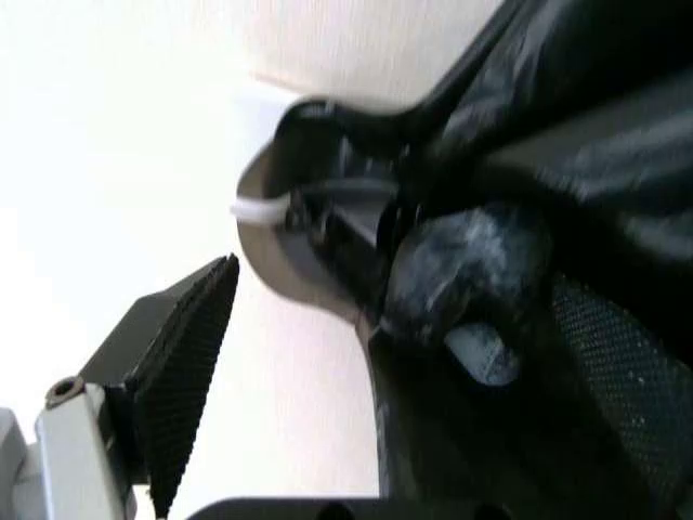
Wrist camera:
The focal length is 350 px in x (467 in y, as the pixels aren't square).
distance camera to the spot at <351, 460> - 25 cm.
the spot at <207, 226> depth estimate - 21 cm.
the spot at <332, 459> observed depth - 26 cm.
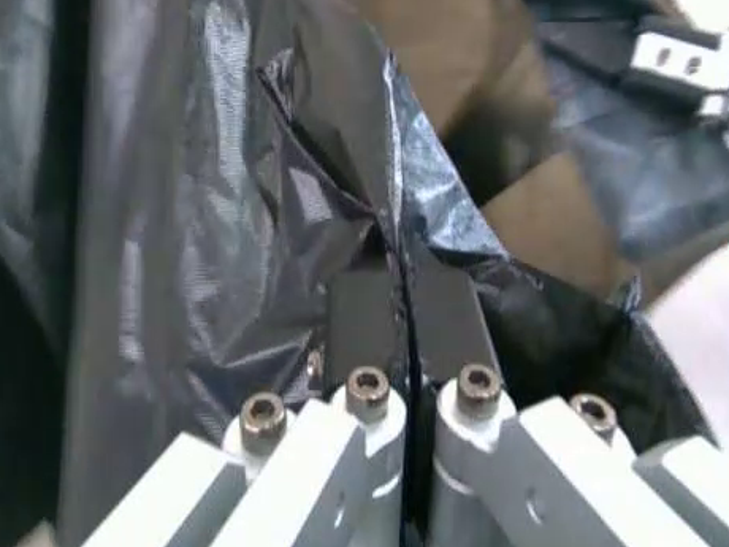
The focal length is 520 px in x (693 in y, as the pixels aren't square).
distance camera to the spot at <62, 86> - 27 cm.
the spot at <35, 482> depth estimate - 35 cm.
the spot at <56, 91> observed depth - 27 cm.
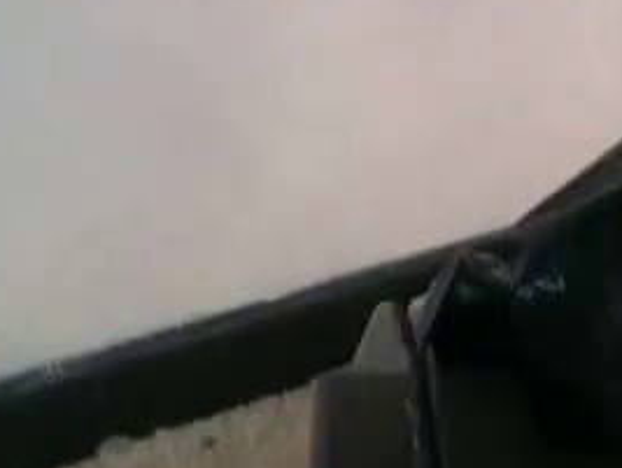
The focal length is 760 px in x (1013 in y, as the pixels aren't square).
distance camera to the spot at <54, 455> - 42 cm.
the spot at <236, 289> depth estimate - 42 cm.
the spot at <604, 289> observed depth - 12 cm.
